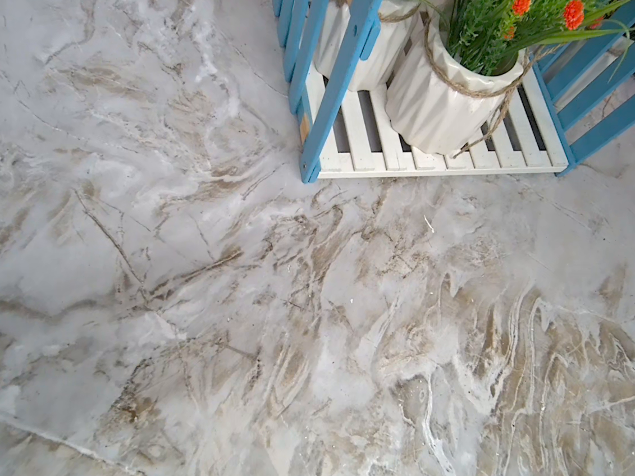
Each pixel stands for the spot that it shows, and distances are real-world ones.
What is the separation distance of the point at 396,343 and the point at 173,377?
6.93 inches

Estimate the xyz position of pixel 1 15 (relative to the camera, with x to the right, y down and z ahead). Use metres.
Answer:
(-0.270, -0.176, 0.335)

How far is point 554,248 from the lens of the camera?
393 mm

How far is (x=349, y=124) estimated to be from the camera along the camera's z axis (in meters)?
0.361

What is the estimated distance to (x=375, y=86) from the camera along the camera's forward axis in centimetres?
37.6

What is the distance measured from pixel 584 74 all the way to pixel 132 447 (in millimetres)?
535

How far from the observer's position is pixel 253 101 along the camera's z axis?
0.367 m

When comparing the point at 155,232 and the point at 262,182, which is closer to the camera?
the point at 155,232

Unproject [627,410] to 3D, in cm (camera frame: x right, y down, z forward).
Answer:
(28.0, 14.7, 34.2)

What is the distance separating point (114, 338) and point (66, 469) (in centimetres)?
8.1

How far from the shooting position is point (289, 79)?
0.383 m

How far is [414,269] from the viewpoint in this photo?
34.1cm

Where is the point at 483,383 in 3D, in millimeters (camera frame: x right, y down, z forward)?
(139, 116, 315)

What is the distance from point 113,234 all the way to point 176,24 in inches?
8.20

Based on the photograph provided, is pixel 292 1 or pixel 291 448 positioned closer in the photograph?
pixel 291 448

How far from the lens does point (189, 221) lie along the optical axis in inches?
12.01

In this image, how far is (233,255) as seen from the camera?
0.996ft

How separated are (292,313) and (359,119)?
181 millimetres

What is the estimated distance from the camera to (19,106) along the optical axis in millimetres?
307

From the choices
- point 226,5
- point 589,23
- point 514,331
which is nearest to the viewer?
point 589,23

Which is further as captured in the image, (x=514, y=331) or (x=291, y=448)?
(x=514, y=331)

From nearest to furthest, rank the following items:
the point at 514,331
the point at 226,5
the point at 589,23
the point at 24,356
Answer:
the point at 24,356 < the point at 589,23 < the point at 514,331 < the point at 226,5

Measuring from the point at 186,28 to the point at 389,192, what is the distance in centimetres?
24.2
